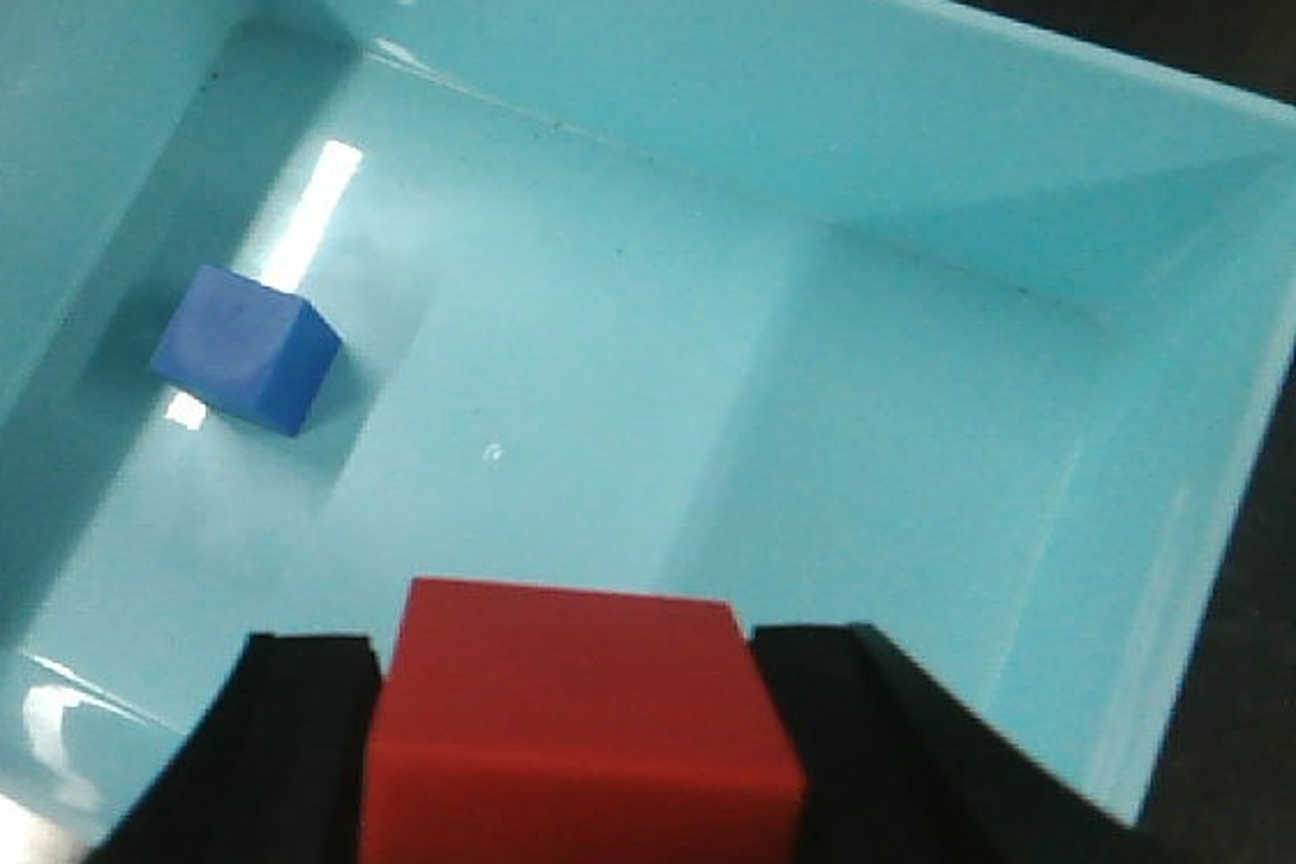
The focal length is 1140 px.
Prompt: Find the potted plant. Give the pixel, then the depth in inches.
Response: I'd need a view that shows the potted plant, and this one doesn't.

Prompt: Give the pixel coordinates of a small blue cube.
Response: <246, 349>

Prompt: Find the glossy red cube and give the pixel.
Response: <569, 678>

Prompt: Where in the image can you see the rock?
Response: I don't see the rock anywhere in the frame.

